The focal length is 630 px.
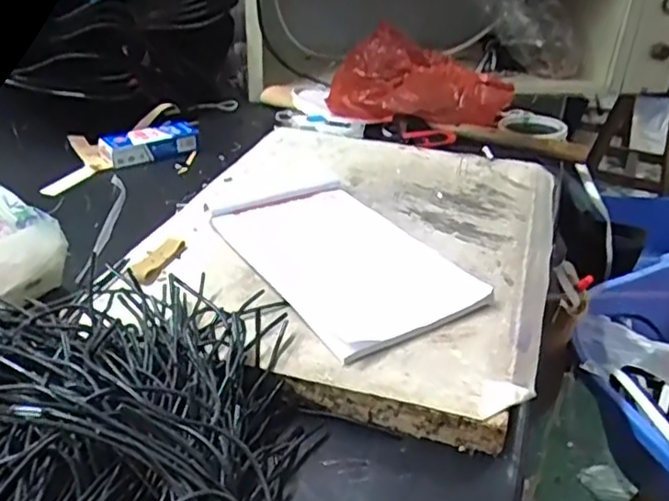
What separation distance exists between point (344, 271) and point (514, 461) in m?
0.26

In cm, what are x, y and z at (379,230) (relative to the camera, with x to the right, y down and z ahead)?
(3.8, -1.7, 54.5)

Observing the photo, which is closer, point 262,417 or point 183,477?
point 183,477

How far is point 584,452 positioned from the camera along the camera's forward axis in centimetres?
121.2

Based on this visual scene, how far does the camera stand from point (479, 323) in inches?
16.97

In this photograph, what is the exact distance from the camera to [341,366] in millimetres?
388

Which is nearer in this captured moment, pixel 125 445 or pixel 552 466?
pixel 125 445

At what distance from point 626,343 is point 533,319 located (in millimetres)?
182

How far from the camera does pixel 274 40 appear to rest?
3.591 ft

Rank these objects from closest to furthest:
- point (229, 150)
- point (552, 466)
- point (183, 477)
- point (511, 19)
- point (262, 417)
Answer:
1. point (183, 477)
2. point (262, 417)
3. point (229, 150)
4. point (511, 19)
5. point (552, 466)

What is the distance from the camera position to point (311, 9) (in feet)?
4.63

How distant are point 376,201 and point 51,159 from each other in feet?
1.22

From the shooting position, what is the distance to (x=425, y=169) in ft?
2.15

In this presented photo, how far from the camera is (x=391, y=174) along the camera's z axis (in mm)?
643

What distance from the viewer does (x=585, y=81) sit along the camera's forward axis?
107.0 cm

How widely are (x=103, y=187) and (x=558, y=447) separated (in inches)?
38.85

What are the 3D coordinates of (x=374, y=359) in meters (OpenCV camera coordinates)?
(0.025, 0.068, 0.396)

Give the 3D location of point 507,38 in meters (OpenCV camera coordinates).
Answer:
(0.298, -0.366, 1.090)

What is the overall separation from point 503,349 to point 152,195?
39.2 centimetres

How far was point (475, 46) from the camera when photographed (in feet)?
3.77

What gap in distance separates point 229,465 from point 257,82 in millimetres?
700

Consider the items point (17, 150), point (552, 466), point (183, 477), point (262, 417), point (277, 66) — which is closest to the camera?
point (183, 477)
